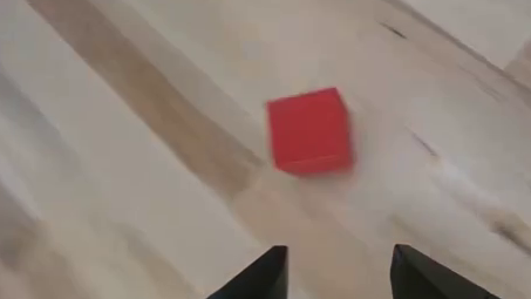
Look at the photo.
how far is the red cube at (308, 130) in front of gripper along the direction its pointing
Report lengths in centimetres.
6.1

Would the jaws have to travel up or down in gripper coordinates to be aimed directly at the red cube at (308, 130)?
up

